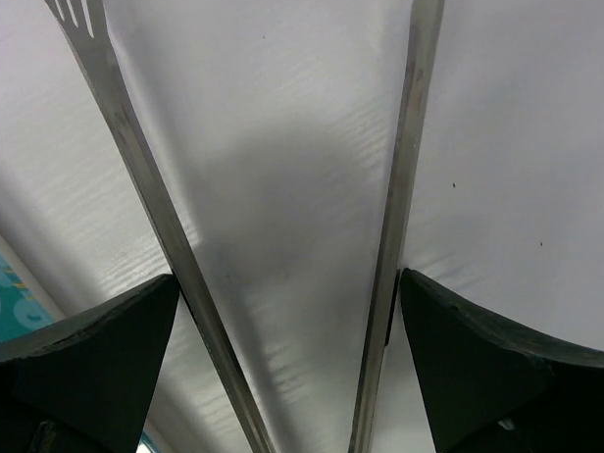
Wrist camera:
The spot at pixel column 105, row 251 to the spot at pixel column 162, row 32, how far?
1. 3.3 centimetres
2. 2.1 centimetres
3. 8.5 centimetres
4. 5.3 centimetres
3. 8.5 centimetres
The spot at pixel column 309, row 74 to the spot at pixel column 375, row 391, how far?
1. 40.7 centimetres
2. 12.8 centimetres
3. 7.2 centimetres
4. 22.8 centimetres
2. 12.8 centimetres
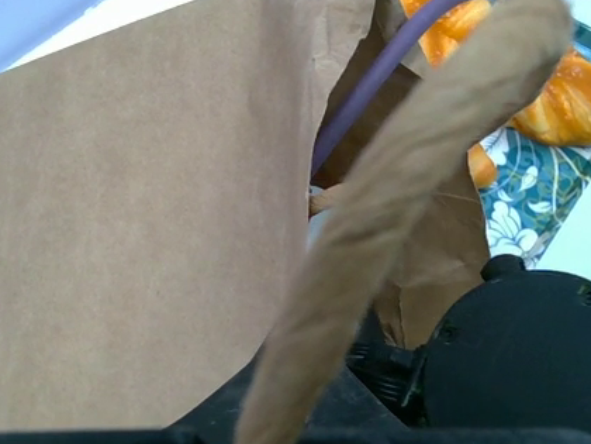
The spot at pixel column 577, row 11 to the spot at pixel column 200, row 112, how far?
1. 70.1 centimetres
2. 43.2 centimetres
2. 43.2 centimetres
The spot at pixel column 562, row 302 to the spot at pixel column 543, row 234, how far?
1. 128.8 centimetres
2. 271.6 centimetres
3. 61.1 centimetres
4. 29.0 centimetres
4. 29.0 centimetres
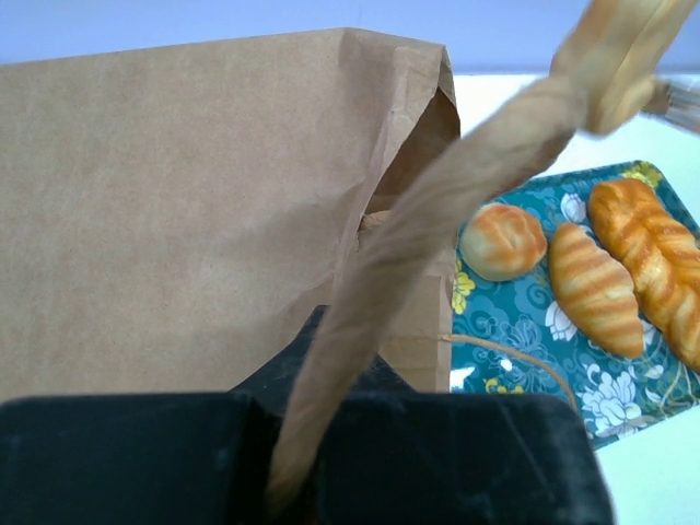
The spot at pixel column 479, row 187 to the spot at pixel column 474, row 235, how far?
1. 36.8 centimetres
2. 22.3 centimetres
1. 36.8 centimetres
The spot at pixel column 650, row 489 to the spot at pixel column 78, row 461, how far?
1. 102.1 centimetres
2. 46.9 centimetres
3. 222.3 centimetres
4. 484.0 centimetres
2. 46.9 centimetres
